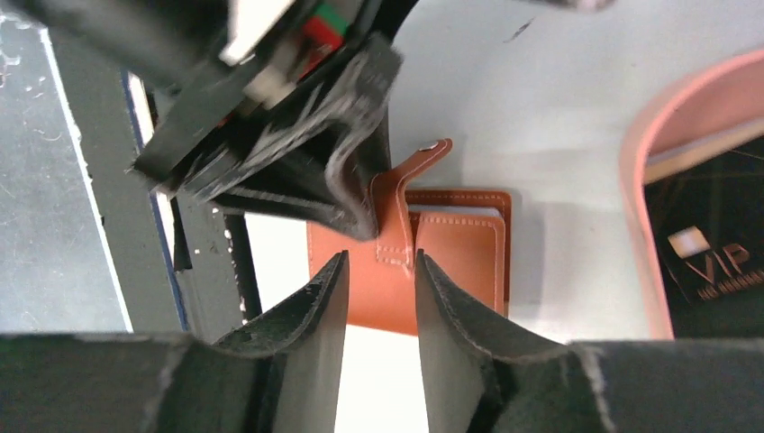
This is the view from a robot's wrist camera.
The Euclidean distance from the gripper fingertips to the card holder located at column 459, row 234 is 43 mm.
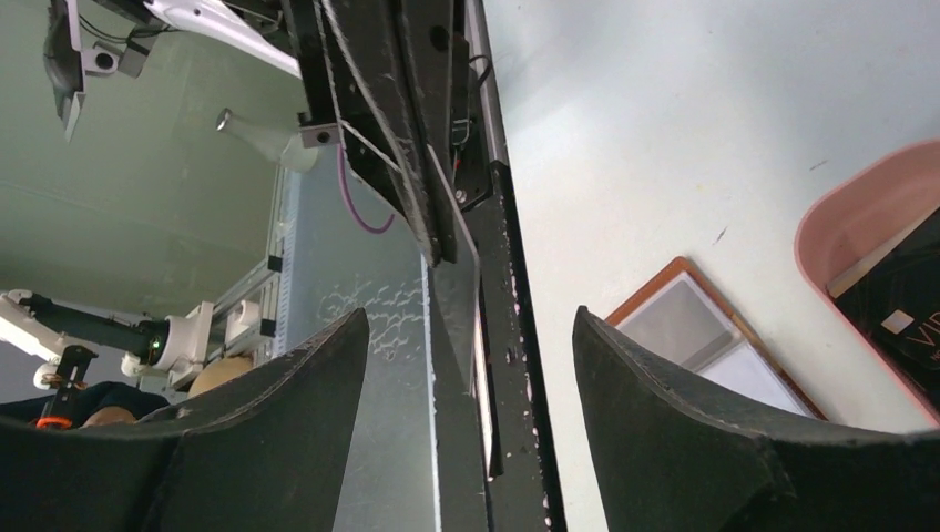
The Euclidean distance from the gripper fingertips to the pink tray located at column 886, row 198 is 267 mm.
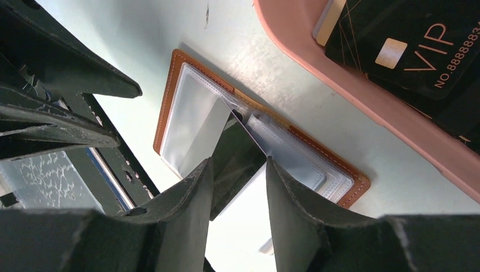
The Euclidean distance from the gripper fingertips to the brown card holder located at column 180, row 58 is 92 mm.
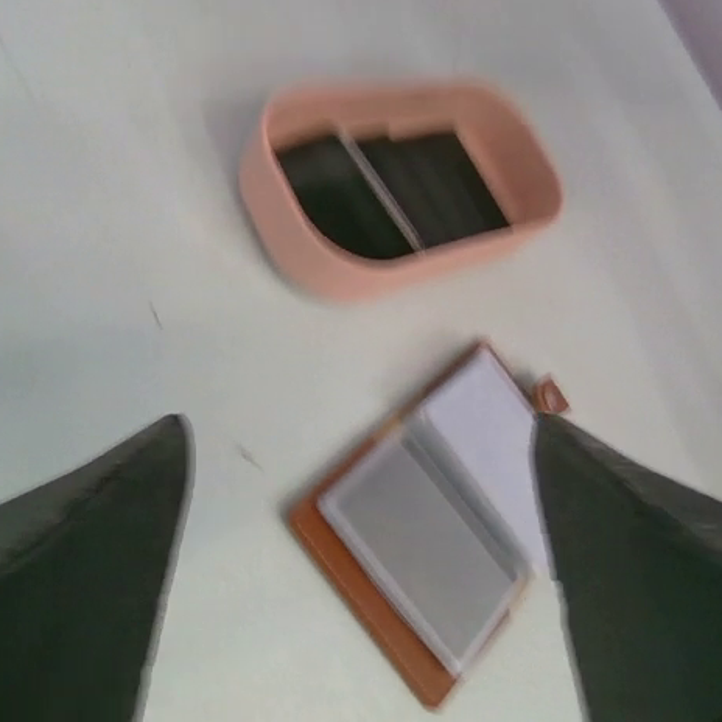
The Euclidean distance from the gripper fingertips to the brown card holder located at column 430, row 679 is 173 mm.
